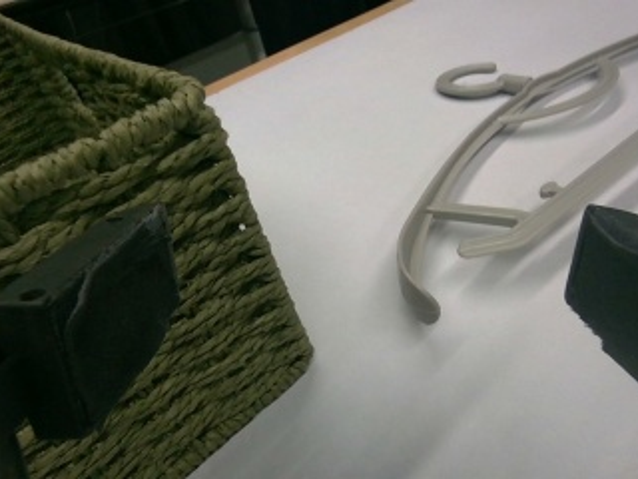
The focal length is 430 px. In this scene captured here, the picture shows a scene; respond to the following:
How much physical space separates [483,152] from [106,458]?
25.5 centimetres

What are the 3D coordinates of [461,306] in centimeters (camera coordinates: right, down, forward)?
(6.3, 3.0, 18.9)

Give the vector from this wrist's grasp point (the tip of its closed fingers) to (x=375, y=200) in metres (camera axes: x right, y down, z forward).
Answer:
(0.019, -0.026, 0.151)

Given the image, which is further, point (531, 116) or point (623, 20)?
point (623, 20)

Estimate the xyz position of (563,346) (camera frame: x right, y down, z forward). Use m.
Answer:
(0.095, 0.042, 0.163)

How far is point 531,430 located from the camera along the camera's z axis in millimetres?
143

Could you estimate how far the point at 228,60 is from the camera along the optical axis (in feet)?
6.00

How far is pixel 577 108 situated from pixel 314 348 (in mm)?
252

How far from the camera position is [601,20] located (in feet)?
1.35

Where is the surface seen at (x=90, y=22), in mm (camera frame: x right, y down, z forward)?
(-760, -723, 1476)

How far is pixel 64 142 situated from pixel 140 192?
37.3 cm

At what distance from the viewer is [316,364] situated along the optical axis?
0.18 meters

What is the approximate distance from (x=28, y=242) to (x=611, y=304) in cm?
12.3

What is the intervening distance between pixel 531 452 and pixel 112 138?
0.15m

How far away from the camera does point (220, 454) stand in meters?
0.16

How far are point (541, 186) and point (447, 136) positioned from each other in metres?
0.09

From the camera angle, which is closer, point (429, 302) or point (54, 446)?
point (54, 446)

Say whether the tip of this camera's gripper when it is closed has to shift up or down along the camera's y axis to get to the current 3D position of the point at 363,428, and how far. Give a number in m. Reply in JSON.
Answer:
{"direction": "down", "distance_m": 0.067}

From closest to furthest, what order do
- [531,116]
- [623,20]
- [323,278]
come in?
[323,278], [531,116], [623,20]

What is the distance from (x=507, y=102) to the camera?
30.6cm

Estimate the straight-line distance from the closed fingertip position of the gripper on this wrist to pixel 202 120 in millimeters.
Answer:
56

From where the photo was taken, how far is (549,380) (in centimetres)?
15.5

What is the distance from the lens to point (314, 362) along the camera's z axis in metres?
0.18

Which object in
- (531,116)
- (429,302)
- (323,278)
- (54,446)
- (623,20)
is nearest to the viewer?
(54,446)

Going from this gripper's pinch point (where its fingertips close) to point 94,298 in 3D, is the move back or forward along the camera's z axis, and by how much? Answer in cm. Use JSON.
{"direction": "back", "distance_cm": 4.1}

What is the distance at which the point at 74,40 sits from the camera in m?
1.47

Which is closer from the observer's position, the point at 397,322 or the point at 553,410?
the point at 553,410
